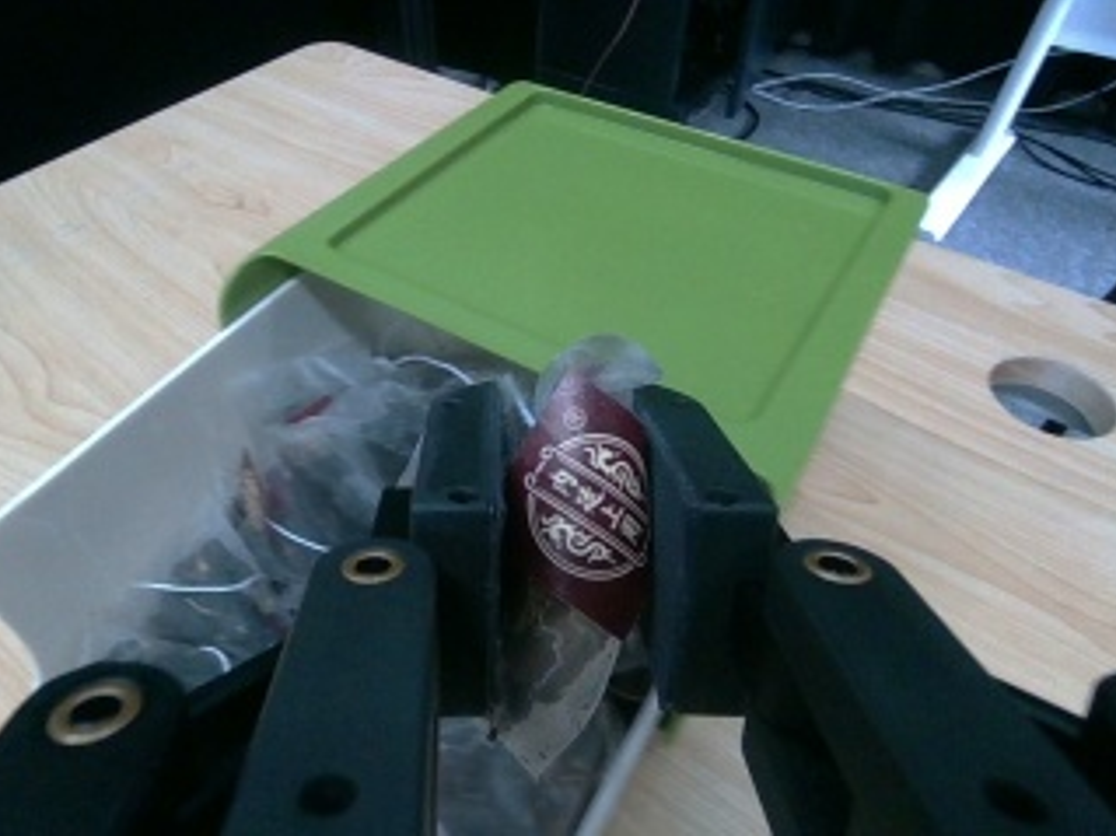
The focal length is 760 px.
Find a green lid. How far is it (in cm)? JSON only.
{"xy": [575, 218], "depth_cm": 21.0}
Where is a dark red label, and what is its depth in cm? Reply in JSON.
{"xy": [582, 501], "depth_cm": 8.6}
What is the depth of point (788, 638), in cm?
6.7
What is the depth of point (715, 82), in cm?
164.2
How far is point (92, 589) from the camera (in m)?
0.185
